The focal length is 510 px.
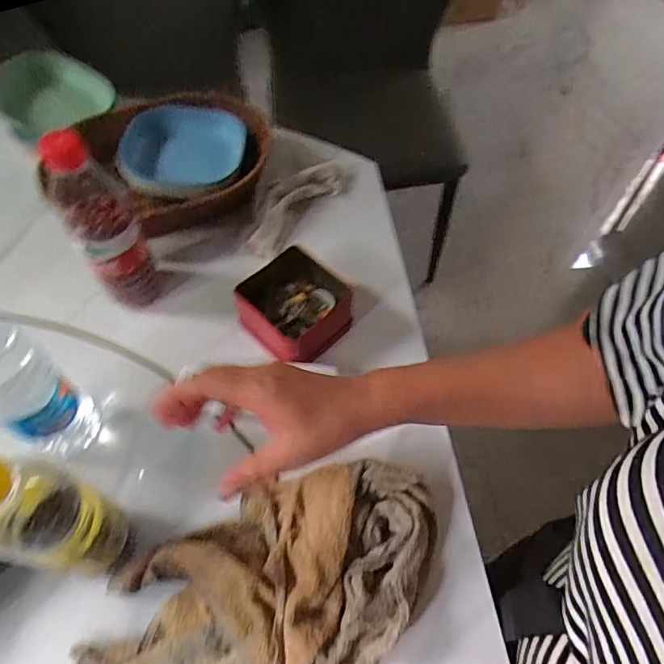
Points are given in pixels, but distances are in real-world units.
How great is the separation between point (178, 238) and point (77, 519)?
39.4 centimetres

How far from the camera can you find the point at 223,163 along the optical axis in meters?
0.741

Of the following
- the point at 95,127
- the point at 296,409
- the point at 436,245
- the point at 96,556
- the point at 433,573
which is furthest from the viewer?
the point at 436,245

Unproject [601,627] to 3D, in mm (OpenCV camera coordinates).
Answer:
(115, 126, 216)

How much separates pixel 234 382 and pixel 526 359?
207 millimetres

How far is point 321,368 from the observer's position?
51.6 centimetres

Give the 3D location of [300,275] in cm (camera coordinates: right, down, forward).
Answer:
(-3.6, -6.3, 56.7)

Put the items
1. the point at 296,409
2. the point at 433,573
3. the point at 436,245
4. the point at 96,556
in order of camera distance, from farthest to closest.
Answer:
the point at 436,245
the point at 433,573
the point at 96,556
the point at 296,409

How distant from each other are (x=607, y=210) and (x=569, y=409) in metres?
2.136

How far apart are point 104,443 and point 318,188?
40.5cm

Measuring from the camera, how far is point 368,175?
2.381 ft

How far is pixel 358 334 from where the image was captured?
1.795ft

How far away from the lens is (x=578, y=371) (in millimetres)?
356

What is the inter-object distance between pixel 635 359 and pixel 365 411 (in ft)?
0.568

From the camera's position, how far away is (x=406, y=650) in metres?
0.408

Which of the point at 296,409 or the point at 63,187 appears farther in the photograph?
the point at 63,187

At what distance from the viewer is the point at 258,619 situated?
1.305 feet

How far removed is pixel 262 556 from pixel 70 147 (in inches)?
15.23

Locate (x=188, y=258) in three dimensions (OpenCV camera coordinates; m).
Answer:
(-0.180, -0.093, 0.640)

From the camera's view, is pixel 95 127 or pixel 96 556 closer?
pixel 96 556

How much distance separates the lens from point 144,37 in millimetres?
1021

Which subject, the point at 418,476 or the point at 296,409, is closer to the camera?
the point at 296,409

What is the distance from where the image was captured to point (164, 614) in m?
0.415
